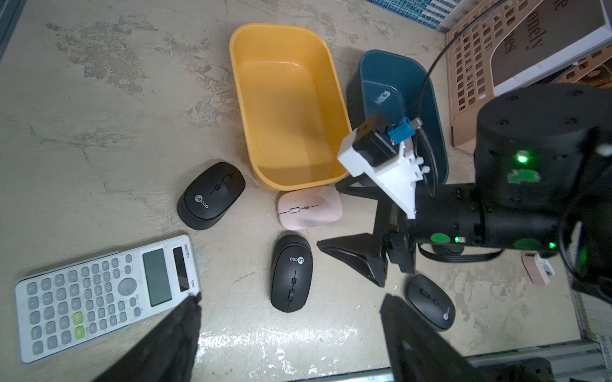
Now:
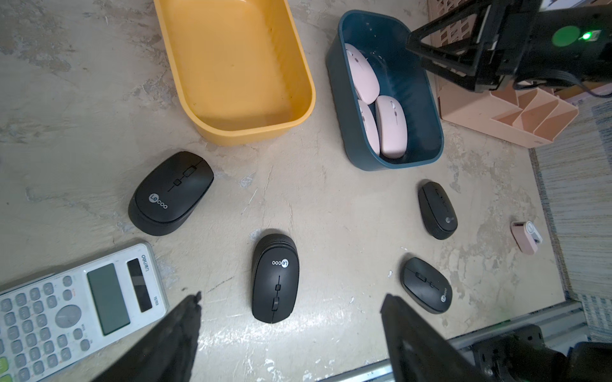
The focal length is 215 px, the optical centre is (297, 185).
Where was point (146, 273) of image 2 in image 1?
[187, 260]
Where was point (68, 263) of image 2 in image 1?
[128, 245]
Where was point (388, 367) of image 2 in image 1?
[389, 374]
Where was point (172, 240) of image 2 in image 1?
[208, 235]
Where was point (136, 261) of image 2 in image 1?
[179, 248]
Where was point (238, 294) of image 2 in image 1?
[258, 288]
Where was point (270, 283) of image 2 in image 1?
[287, 276]
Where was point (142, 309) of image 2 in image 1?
[182, 289]
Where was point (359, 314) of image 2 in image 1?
[363, 321]
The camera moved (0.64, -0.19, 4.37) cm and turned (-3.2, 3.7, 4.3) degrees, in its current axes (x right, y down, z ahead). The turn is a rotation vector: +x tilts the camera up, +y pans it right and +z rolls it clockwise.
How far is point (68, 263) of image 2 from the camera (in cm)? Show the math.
In image 1: (128, 245)
Lens distortion: small
Without the rotation = (128, 245) rotated by (3.2, -3.7, -4.3) degrees = (112, 249)
Disparity in x = 112 − 68 = 44 px
Pixels from centre = 112 − 297 = -185 px
Depth = (focal length × move right − pixels from centre × move ahead) / disparity = (215 × 0.64 − (-185) × 4.37) / 44 = (137.6 − (-808.45)) / 44 = 946.05 / 44 = 21.5 cm
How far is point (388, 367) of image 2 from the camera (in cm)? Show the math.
In image 1: (389, 374)
Lens distortion: small, but non-square pixels can throw off triangulation
Depth by eye ≈ 31.2 cm
